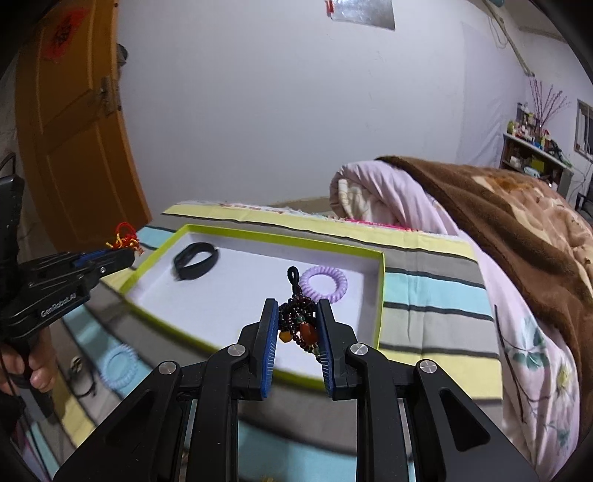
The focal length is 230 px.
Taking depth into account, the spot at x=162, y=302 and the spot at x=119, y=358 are 8.9 cm apart.
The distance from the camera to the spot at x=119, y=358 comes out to 17.2 cm.
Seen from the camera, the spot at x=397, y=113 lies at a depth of 107.1 cm.
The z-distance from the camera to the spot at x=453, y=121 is 110.3 cm.
